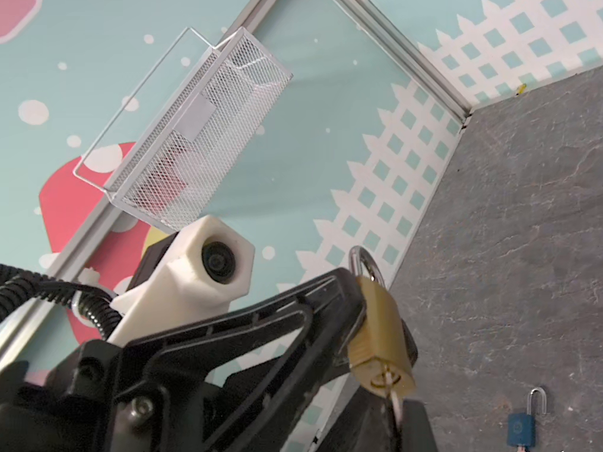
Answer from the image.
- What's the additional depth of pixel [104, 280] compared with pixel [220, 121]?
- 4.2 inches.
- From this vantage point, how far off is pixel [186, 219]?
- 20.6 inches.
- Pixel [22, 390] vs pixel [419, 54]: is the first one nearer the camera? True or false?
- True.
- Work out how far pixel [16, 384] is from the camera's viewpoint.
- 5.2 inches.
- Distance of pixel [133, 223] from the lens?
- 25.6 inches.
